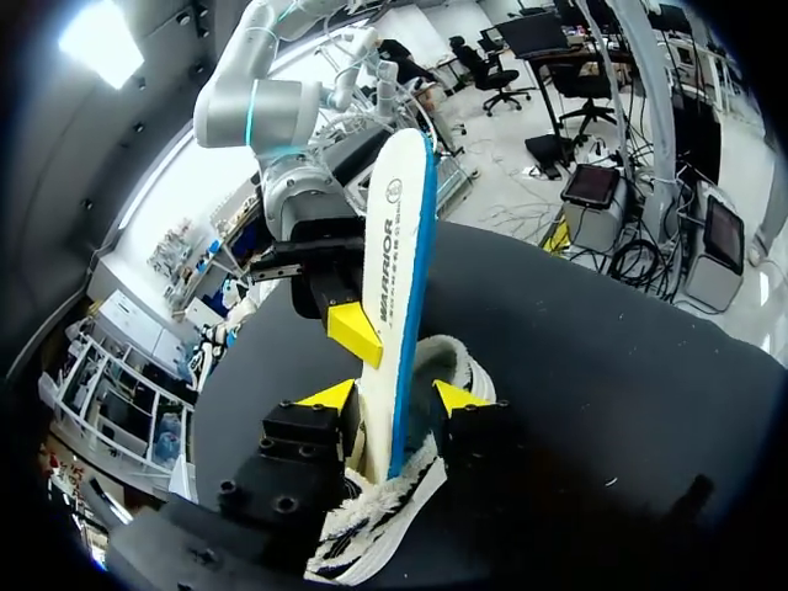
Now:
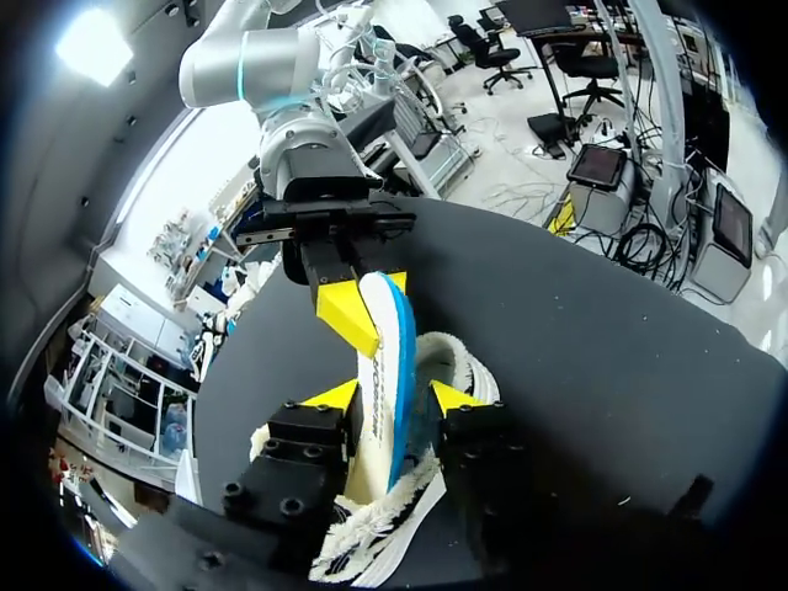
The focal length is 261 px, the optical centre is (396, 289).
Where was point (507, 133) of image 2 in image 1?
[505, 154]
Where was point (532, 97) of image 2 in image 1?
[530, 119]
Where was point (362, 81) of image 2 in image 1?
[365, 102]
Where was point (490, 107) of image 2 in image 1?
[489, 129]
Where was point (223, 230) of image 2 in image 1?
[224, 244]
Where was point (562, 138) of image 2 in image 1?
[558, 159]
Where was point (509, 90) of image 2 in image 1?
[507, 111]
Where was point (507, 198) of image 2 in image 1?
[504, 219]
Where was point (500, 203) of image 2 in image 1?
[497, 224]
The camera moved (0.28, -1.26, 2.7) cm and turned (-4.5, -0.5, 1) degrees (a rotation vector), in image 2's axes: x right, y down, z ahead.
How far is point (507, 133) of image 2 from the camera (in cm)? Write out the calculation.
In image 1: (505, 154)
Lens distortion: too large to triangulate
Estimated depth ≈ 167.4 cm
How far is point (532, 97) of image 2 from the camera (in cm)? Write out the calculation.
In image 1: (530, 119)
Lens distortion: too large to triangulate
Estimated depth ≈ 180.8 cm
